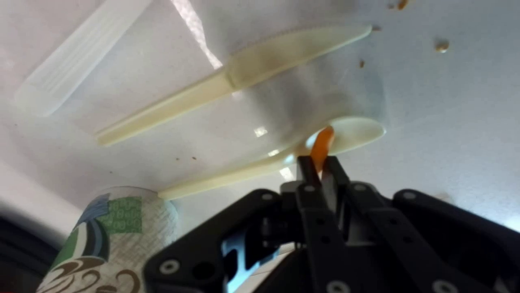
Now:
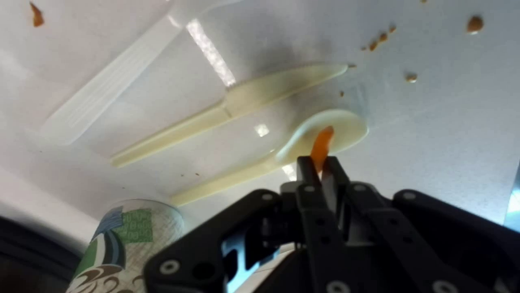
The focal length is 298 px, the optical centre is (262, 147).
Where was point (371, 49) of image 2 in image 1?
[400, 7]
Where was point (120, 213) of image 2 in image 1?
[106, 200]
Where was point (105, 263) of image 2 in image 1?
[85, 254]
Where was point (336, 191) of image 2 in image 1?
on the gripper
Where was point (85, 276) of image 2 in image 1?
[61, 269]
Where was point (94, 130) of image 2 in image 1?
[78, 100]
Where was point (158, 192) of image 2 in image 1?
[150, 178]
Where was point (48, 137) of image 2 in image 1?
[24, 107]
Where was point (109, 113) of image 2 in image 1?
[94, 79]
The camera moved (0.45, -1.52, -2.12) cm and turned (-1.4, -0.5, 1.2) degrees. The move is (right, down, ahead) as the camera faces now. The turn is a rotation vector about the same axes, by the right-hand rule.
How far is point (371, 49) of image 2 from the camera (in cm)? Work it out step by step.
Match in image 1: (400, 7)
Lens distortion: small
Without the rotation = (400, 7) rotated by (1.4, 0.5, -1.2) degrees = (402, -6)
Shift in y = -6 - 49 = -55 px
Pixels from centre = -6 - 147 = -153 px
Depth = (focal length × move down - pixels from centre × move ahead) / shift = (298 × (-1.52) - (-153) × (-2.12)) / (-55) = (-452.96 - 324.36) / (-55) = -777.32 / (-55) = 14.1 cm
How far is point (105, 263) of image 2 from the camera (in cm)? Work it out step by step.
Match in image 1: (85, 254)
Lens distortion: small
Without the rotation = (85, 254) rotated by (1.4, 0.5, -1.2) degrees = (92, 249)
Shift in y = 249 - 263 = -14 px
Pixels from centre = 249 - 147 = 102 px
Depth = (focal length × move down - pixels from centre × move ahead) / shift = (298 × (-1.52) - 102 × (-2.12)) / (-14) = (-452.96 - (-216.24)) / (-14) = -236.72 / (-14) = 16.9 cm
